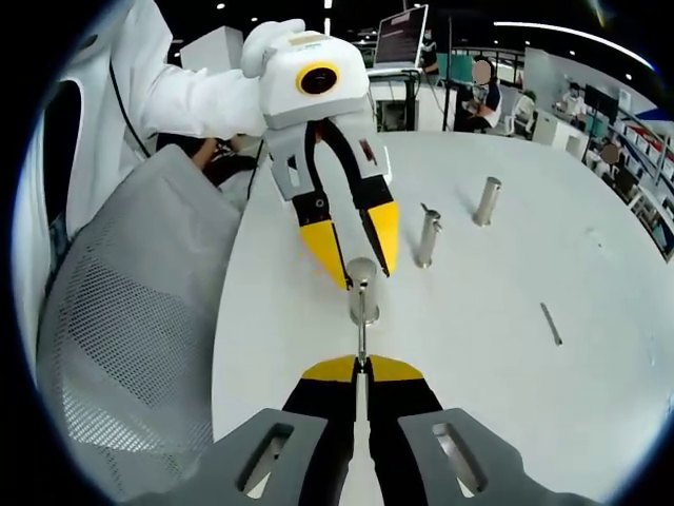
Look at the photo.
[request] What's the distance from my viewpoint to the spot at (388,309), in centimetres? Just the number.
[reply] 19.4
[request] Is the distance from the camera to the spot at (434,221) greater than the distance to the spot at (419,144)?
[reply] no
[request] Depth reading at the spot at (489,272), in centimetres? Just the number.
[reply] 20.7
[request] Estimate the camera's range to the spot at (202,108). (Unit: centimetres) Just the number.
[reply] 17.8
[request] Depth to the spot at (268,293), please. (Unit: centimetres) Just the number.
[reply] 21.6
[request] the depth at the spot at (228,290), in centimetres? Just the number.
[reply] 22.3
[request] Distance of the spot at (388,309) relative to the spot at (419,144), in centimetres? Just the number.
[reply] 41.5
